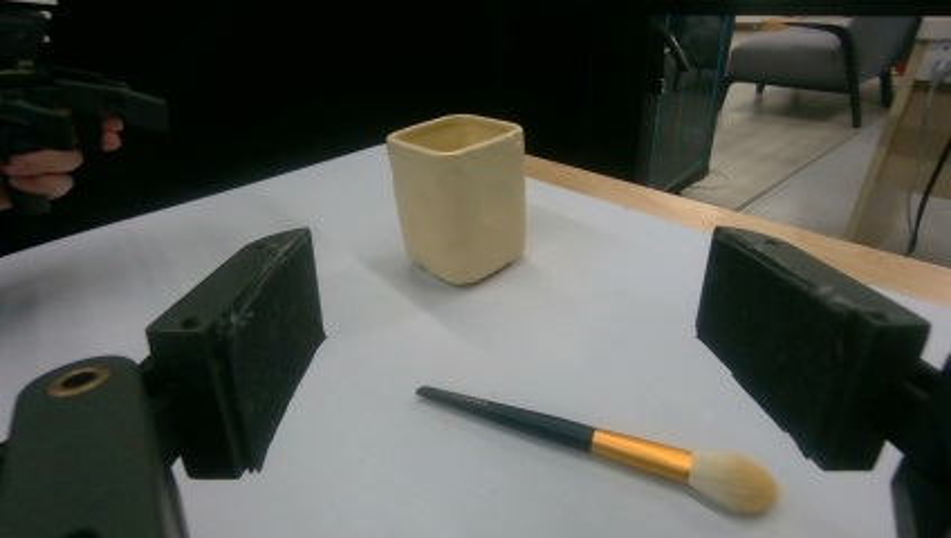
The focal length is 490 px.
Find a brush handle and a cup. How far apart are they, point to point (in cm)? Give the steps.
Brush handle: pixel (546, 427), depth ≈ 25.0 cm
Cup: pixel (456, 153), depth ≈ 32.2 cm
Offset across the image ≈ 16.5 cm
Depth offset = 32.2 − 25.0 = 7.2 cm
Straight-line distance = √(offset across the image² + depth offset²) = √(16.5² + 7.2²) = 18.0 cm
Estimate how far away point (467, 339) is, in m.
0.33
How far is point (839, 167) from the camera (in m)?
2.23
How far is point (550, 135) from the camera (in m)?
1.59
